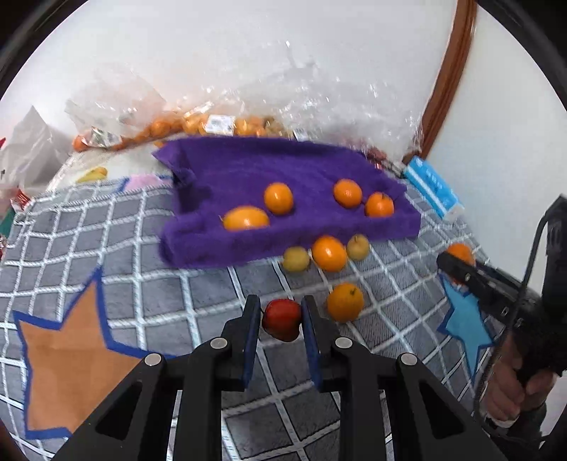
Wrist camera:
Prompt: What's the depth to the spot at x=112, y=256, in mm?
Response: Somewhere near 158 mm.

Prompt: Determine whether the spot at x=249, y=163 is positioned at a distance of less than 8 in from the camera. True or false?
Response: false

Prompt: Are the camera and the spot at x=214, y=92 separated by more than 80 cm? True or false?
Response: false

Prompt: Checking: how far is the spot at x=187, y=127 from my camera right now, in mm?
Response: About 352 mm from the camera.

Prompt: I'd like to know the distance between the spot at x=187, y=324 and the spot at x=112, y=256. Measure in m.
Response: ~0.101 m

